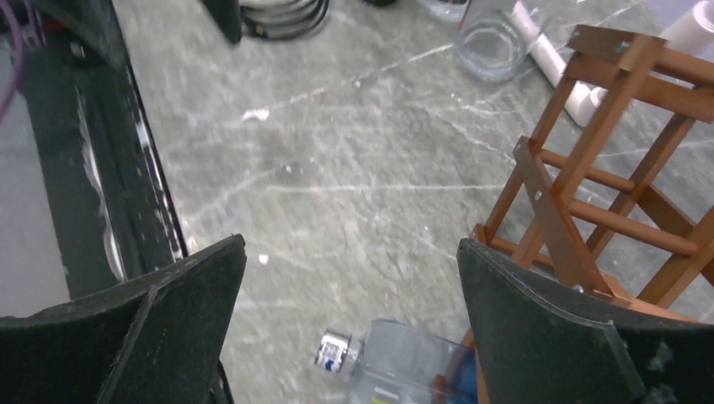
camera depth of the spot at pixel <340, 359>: 28.7 cm
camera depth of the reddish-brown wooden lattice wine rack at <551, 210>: 23.6 cm
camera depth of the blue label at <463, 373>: 29.5 cm
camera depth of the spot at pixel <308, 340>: 37.1 cm
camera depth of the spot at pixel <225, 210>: 40.8 cm
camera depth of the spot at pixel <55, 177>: 40.5 cm
